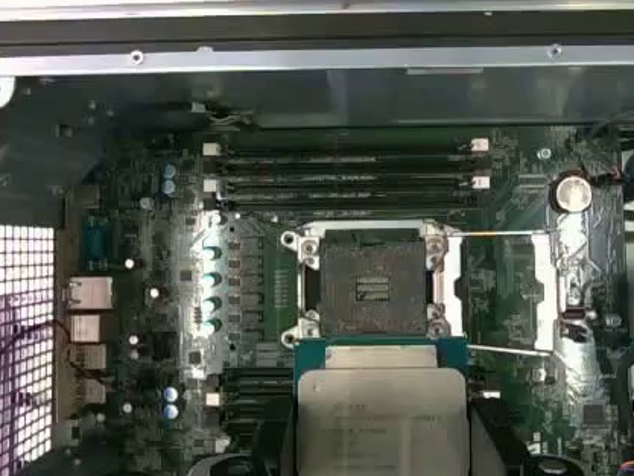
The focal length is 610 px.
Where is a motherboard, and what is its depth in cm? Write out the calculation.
Position in the image: (239, 242)
Opposite edges: (72, 303), (622, 301)
Span in the image = √((622 − 72)² + (303 − 301)²) = 550 px
Real span ≈ 29.9 cm
Distance from the camera = focal length × real span ÷ span in the image = 610 × 29.9 ÷ 550 = 33.2 cm
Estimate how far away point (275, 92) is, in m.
0.282
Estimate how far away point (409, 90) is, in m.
0.273
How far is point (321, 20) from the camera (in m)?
0.200
